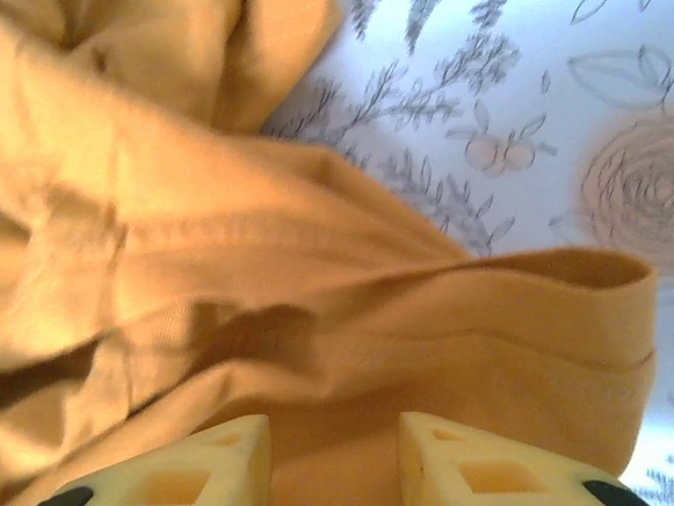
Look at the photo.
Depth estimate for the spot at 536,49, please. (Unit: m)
~0.13 m
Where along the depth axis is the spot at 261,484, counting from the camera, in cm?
~8 cm
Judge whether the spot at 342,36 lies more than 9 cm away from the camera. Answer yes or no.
yes
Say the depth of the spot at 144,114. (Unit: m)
~0.11 m
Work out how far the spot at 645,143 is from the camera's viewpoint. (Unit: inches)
~5 in
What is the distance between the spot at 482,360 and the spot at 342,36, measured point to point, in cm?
~11 cm
